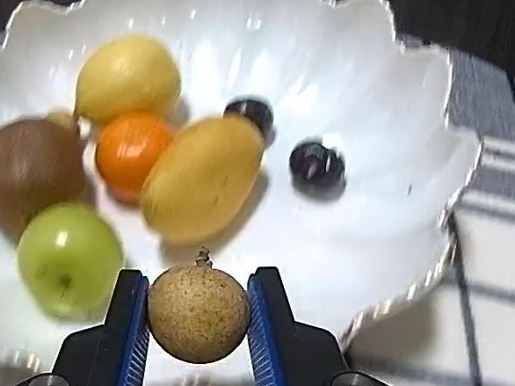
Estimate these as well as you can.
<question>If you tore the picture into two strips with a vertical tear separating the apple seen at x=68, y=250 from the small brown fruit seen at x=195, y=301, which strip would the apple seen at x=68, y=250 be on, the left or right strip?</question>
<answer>left</answer>
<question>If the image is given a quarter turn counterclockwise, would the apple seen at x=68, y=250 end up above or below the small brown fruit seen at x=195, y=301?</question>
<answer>below</answer>
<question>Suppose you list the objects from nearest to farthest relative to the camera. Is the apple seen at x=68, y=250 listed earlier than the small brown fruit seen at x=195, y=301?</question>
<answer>no</answer>
